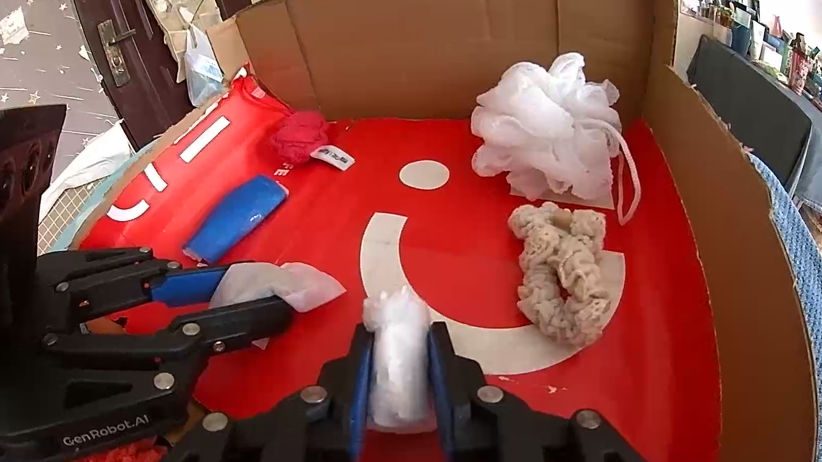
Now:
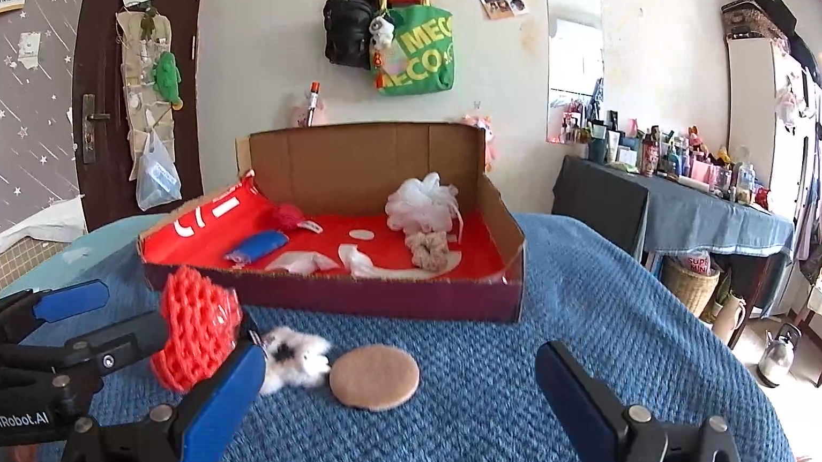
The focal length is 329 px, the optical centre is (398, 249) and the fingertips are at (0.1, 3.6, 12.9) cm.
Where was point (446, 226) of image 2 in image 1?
[602, 185]
